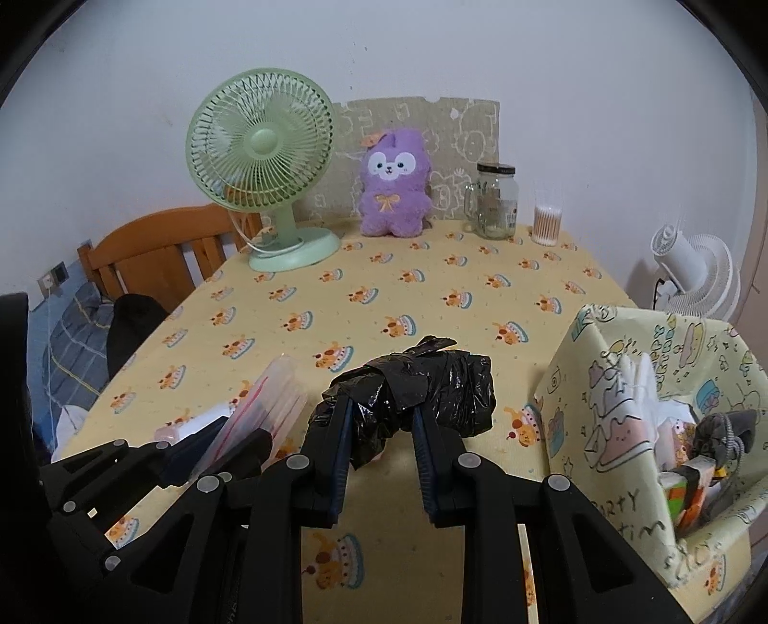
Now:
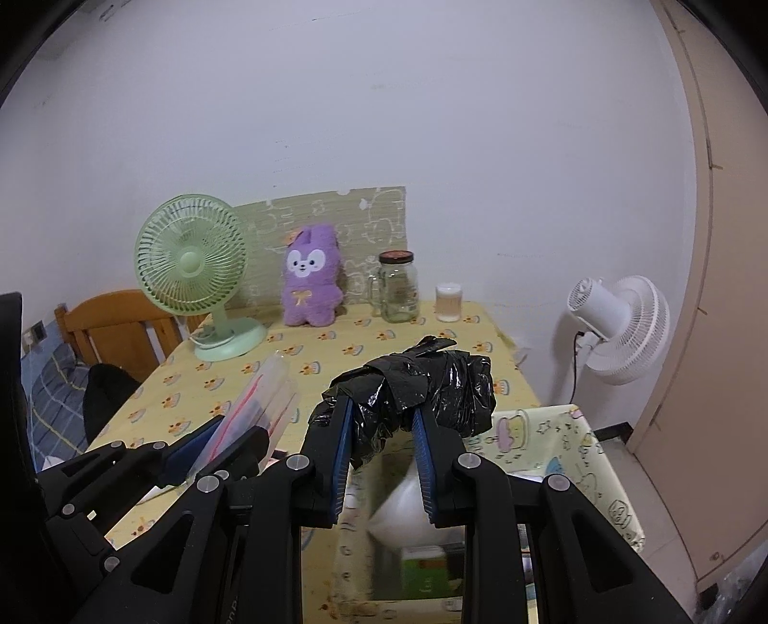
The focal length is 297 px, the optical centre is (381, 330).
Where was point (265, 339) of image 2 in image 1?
[341, 248]
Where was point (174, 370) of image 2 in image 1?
[224, 285]
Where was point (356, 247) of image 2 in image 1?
[445, 158]
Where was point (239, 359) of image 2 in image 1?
[309, 268]
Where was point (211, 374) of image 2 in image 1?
[276, 284]
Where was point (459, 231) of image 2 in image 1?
[551, 156]
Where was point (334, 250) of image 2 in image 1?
[425, 155]
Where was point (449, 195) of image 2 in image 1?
[543, 118]
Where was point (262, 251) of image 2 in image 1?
[333, 157]
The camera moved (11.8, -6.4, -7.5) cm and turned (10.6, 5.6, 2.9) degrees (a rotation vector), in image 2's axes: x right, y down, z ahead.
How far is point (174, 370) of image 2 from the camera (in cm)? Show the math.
Match in image 1: (224, 285)
Lens distortion: too large to triangulate
Depth by eye ≈ 49.4 cm
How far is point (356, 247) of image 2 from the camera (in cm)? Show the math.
Match in image 1: (445, 158)
Lens distortion: too large to triangulate
Depth by eye ≈ 67.4 cm
